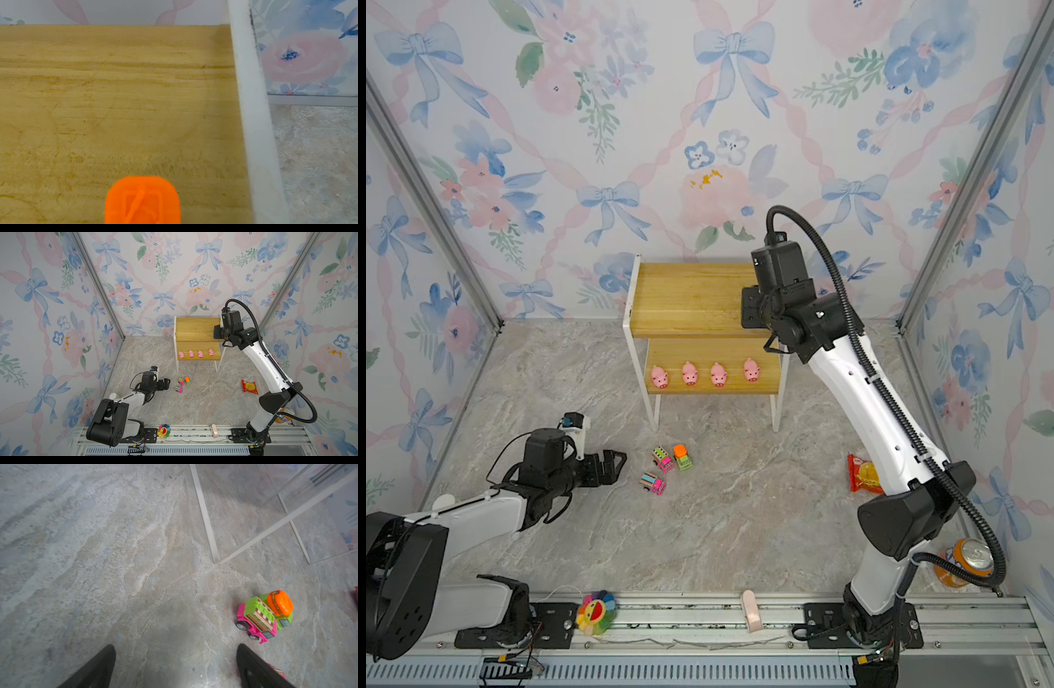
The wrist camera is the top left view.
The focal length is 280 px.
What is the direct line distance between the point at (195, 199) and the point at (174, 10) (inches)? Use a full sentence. The distance separating the point at (195, 199) and the point at (174, 10) is roughly 13.8 inches.
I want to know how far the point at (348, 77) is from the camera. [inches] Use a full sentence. The estimated depth of the point at (348, 77) from the camera is 22.2 inches.
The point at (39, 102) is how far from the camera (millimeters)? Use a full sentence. In camera coordinates, the point at (39, 102) has a depth of 151 millimeters.
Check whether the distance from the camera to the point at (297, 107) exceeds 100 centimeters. no
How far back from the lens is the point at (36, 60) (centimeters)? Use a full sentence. From where the picture was taken, the point at (36, 60) is about 16.5 centimeters away.
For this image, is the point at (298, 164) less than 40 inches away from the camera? yes
